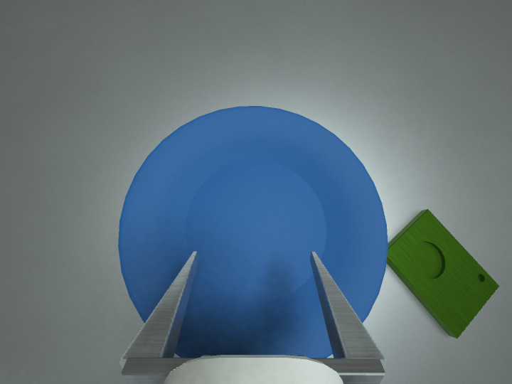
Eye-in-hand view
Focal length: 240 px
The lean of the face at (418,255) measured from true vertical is 90°.
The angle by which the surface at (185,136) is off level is 24°.
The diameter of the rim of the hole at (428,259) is 3.4 cm.
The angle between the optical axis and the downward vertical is 16°.
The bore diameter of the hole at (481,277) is 0.7 cm.
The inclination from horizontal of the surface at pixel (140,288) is 23°.
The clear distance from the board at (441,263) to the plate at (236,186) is 1.4 cm.
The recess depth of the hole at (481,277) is 0.4 cm.
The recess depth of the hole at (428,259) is 0.4 cm.
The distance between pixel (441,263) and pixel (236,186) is 21.0 cm.
